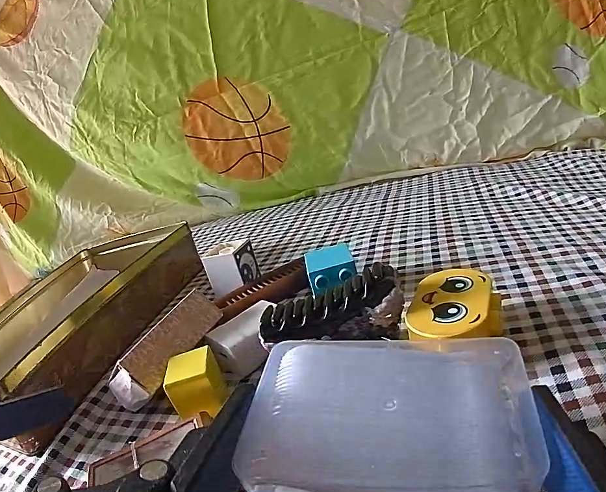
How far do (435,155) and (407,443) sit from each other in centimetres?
49.4

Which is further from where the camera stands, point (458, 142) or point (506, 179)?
point (458, 142)

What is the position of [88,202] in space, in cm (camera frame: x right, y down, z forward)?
(-39.0, -8.4, 64.0)

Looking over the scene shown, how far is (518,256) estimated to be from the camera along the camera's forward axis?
257mm

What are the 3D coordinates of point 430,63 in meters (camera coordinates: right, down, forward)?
(0.158, -0.247, 0.474)

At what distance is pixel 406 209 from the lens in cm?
42.5

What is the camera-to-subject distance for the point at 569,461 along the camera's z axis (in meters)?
0.064

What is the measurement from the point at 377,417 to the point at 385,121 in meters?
0.480

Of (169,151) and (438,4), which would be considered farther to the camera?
(169,151)

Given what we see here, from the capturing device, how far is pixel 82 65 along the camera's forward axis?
53.2 cm

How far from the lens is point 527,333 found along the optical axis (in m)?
0.177

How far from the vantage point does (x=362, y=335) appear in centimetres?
18.2

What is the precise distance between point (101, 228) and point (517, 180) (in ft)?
2.167

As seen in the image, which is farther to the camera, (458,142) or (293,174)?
(293,174)

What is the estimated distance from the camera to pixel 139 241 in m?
0.463

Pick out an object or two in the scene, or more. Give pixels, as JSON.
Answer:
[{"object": "clear plastic box", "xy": [393, 433]}]

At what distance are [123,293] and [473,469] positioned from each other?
0.301 m

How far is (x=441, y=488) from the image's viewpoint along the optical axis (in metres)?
0.073
